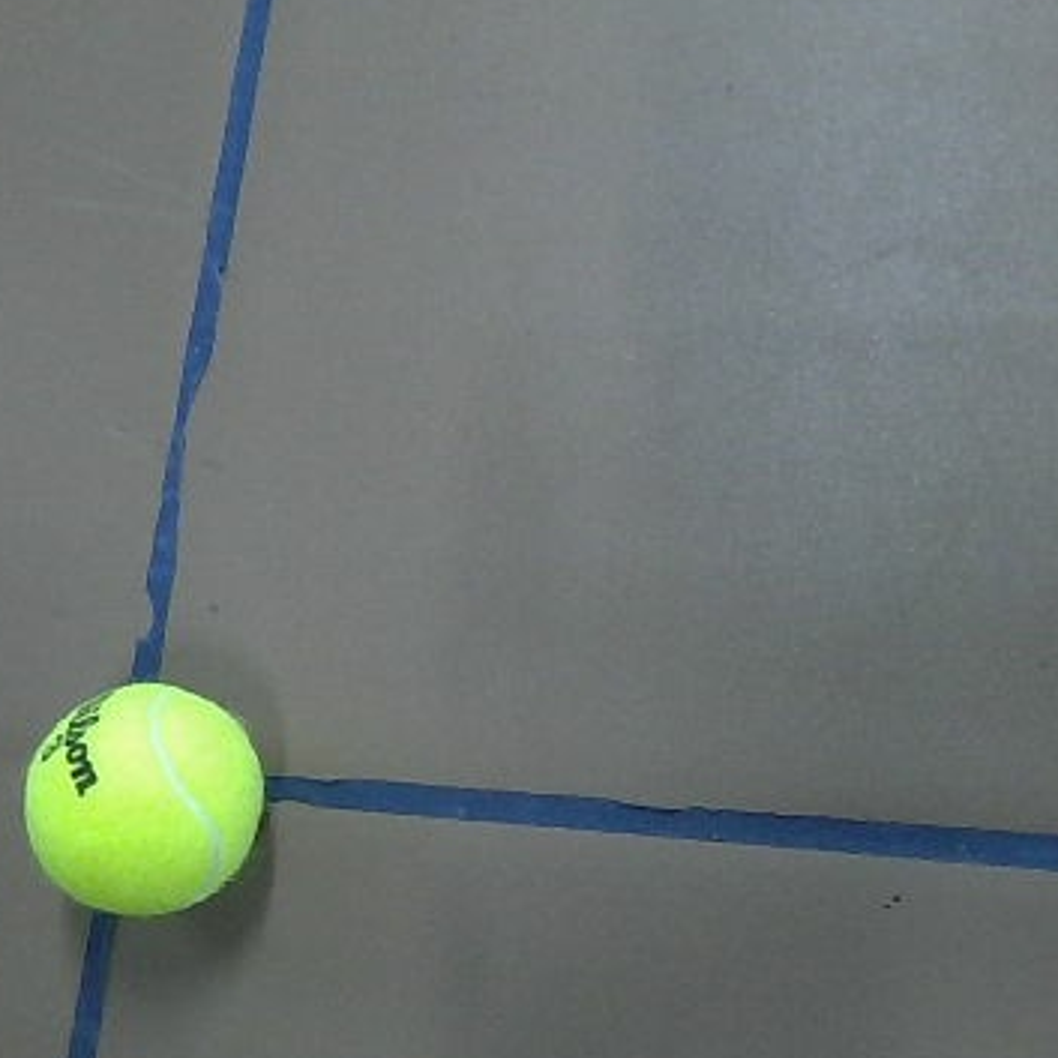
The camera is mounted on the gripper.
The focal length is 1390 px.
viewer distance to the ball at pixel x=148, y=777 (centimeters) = 38.5
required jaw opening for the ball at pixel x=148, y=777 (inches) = 2.6
